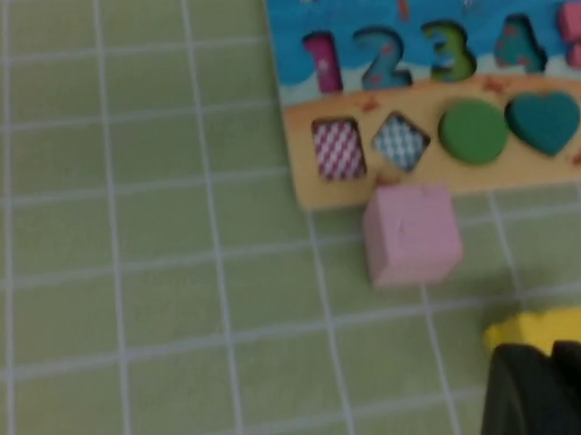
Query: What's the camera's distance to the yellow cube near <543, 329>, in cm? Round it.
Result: 31 centimeters
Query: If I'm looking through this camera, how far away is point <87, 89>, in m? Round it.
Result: 0.38 meters
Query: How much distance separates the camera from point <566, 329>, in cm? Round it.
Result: 31 centimeters
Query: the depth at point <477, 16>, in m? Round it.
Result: 0.43 meters
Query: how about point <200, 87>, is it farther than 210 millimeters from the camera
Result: Yes
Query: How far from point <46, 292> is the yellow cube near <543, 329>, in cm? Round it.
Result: 23 centimeters
